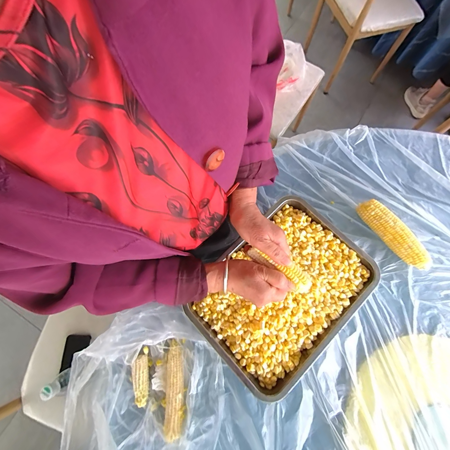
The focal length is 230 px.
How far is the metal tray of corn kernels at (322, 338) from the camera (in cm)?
48.0
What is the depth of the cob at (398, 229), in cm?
50.1
